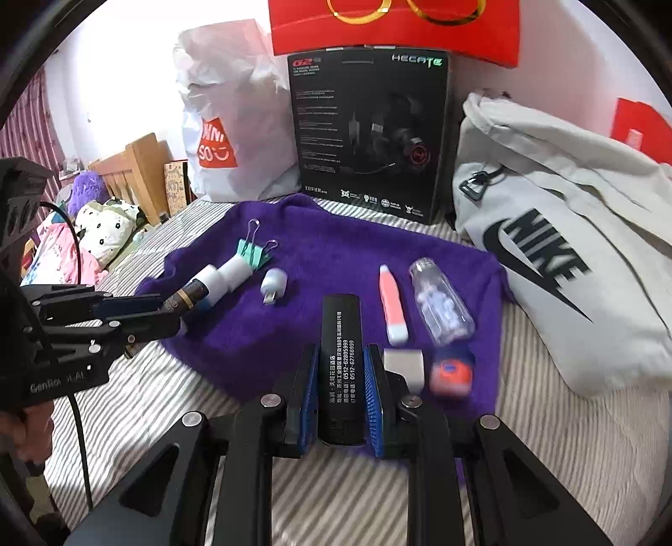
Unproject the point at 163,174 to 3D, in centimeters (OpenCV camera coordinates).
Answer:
(-60.2, -37.8, 66.0)

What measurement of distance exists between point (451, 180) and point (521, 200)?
0.122 m

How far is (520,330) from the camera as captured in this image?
210 millimetres

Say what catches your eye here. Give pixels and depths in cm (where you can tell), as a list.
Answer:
- red bag (395,30)
- clear bottle (441,300)
- flat black lighter-like box (339,360): 11.1 cm
- small white plug (273,283): 23.3 cm
- white block (405,368)
- orange-blue pod (452,371): 16.7 cm

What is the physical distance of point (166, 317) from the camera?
0.439ft

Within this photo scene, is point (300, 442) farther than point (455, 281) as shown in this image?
No

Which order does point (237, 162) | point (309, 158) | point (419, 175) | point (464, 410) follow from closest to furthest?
point (464, 410) → point (419, 175) → point (237, 162) → point (309, 158)

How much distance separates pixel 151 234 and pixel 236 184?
0.627 feet

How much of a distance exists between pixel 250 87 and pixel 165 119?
1.951ft

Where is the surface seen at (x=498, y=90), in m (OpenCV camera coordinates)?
(0.194, -0.242, 0.206)

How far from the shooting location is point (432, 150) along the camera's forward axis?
0.850ft

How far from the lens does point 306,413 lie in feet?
0.249

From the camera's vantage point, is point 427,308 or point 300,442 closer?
point 300,442

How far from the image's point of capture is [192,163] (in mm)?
368

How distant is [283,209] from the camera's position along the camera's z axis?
1.000 feet

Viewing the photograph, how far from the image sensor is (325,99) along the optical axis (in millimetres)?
267

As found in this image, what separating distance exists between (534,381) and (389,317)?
151 millimetres

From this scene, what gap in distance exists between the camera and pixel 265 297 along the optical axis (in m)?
0.235
